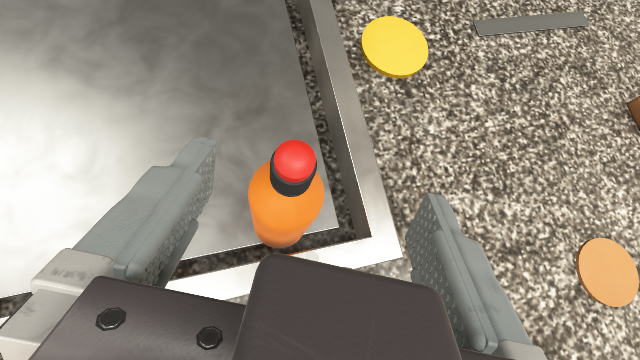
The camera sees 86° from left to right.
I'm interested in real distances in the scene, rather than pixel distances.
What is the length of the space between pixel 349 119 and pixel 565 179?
0.343 metres

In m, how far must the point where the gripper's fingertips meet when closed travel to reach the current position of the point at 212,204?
0.268

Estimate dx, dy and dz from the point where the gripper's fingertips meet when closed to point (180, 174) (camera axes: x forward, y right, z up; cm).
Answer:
(-4.0, -4.7, 0.7)

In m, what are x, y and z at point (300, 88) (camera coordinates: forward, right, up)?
(0.456, -0.026, 0.122)

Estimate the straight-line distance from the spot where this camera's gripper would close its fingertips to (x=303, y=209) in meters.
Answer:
0.087

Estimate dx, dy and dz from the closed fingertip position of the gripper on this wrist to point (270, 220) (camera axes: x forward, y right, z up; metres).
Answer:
(0.092, -0.035, -0.024)

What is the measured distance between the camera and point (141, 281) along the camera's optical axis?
95mm

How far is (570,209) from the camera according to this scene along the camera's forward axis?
19.05 inches

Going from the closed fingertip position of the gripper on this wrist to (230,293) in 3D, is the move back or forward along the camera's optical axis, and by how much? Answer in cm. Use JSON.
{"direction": "forward", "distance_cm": 17.1}

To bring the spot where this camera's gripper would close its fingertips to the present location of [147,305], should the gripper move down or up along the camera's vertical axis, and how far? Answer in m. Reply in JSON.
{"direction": "down", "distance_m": 0.018}

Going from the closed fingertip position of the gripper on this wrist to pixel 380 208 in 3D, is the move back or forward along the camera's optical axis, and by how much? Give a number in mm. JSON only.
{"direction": "forward", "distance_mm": 219}

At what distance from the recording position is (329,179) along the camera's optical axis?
44.2 centimetres

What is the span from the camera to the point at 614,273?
1.509ft

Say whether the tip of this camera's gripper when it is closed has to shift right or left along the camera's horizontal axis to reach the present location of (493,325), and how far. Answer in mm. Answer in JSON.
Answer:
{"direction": "right", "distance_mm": 50}

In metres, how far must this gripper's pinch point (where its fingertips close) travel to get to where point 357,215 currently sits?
0.251

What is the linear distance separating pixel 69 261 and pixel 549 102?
0.633 metres

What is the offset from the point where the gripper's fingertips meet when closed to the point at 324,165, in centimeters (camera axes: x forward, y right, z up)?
(27.2, 0.7, 2.4)

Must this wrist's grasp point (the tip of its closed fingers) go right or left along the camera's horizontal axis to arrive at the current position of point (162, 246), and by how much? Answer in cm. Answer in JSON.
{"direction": "left", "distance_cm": 4.7}

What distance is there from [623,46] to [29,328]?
832 mm

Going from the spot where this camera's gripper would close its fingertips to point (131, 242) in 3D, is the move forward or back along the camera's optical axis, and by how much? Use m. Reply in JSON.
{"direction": "back", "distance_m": 0.069}
